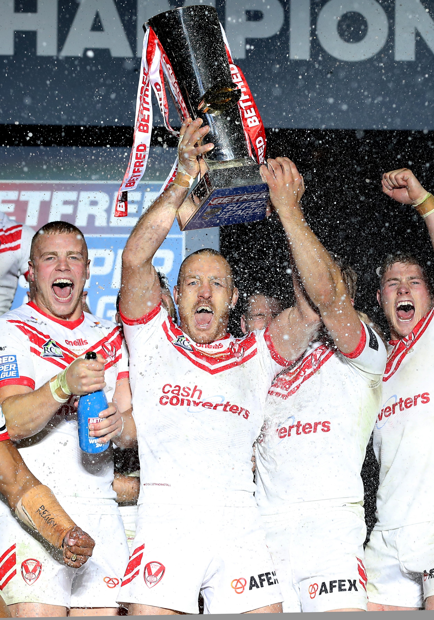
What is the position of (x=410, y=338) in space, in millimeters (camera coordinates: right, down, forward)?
(902, 132, 6211)

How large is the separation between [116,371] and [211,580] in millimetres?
1310

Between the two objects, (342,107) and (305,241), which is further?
(342,107)

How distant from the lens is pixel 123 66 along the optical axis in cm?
930

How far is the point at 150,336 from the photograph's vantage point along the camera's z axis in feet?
18.4

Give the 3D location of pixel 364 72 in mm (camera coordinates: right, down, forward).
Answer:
(1027, -1659, 9312)

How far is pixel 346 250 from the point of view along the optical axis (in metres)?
8.85

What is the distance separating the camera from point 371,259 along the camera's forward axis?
881cm

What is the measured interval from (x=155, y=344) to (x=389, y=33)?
444 cm

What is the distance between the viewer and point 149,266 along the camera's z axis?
5.41 m

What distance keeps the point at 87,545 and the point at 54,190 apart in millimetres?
4843

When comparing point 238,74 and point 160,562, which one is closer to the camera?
point 160,562

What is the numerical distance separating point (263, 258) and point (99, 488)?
3654 mm

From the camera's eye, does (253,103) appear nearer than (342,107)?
Yes

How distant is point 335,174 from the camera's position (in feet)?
29.3

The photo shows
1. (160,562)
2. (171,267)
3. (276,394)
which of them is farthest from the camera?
(171,267)

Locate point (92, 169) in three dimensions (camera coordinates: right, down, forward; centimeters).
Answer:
(-86, -97, 924)

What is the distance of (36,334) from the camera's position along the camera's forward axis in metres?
5.83

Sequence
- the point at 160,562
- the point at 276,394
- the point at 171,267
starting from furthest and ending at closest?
the point at 171,267
the point at 276,394
the point at 160,562

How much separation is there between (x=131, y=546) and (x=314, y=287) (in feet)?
4.72

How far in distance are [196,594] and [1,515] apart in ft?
3.26

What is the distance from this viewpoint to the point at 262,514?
18.2 ft

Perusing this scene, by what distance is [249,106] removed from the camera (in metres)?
5.85
